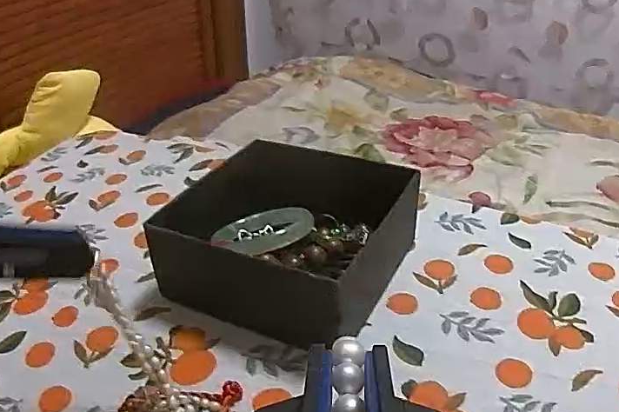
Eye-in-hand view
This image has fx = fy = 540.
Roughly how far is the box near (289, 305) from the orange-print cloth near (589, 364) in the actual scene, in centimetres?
Around 17.1 cm, point to point.
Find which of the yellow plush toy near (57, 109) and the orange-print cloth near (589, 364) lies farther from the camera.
My answer is the yellow plush toy.
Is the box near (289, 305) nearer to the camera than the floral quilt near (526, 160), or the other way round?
The box is closer.
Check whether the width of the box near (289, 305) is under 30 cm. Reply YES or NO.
YES.
